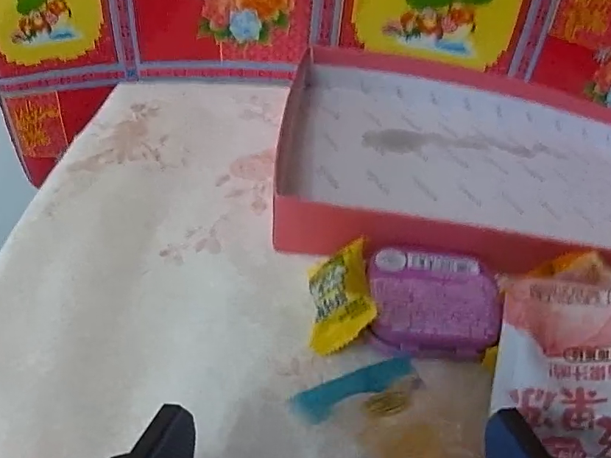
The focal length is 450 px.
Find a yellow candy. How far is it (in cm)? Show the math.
Pixel: (338, 297)
Edges: (343, 248), (343, 349)
Size in the image = 349 - 248 = 101 px
Real size ~ 3.9 cm
Distance = focal length * real size / size in the image = 450 * 3.9 / 101 = 17.4 cm
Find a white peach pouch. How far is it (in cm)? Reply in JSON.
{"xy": [599, 386], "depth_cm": 11.9}
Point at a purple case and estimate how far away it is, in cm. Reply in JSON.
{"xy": [433, 305], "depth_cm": 17.3}
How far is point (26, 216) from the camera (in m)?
0.197
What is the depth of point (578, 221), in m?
0.246
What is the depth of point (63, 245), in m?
0.188
